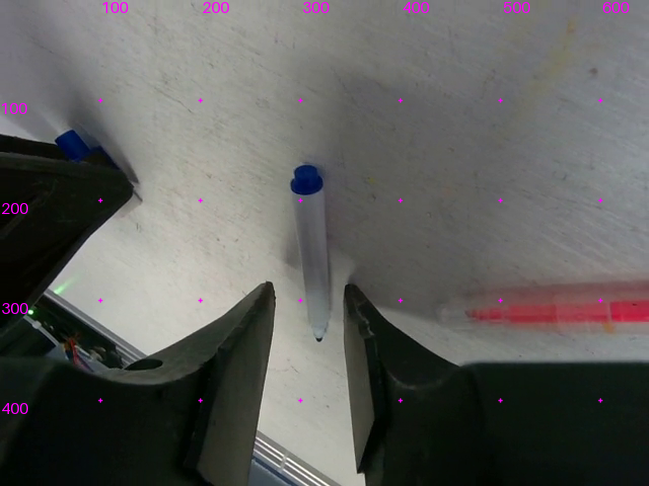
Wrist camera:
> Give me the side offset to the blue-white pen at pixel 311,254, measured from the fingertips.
2 millimetres right
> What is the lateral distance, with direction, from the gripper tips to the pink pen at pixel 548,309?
66 millimetres right
